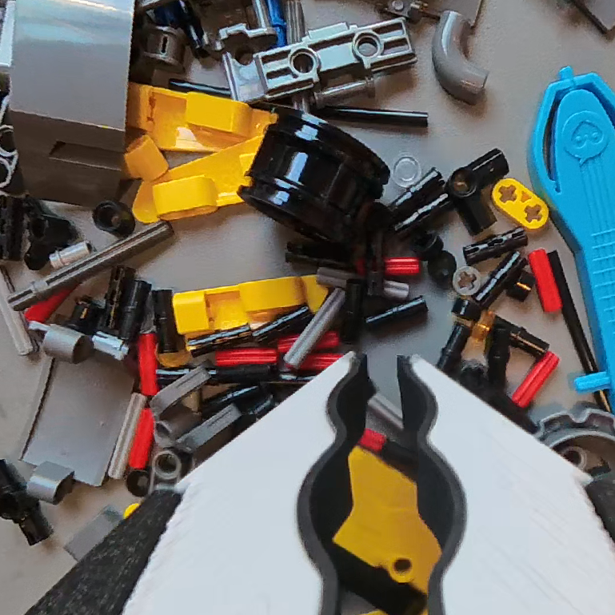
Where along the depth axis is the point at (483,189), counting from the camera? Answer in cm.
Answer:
The point at (483,189) sits about 16.5 centimeters away.
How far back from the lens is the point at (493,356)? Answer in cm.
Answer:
That's 15.9 centimeters.
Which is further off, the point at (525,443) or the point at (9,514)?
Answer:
I'd go with the point at (9,514).
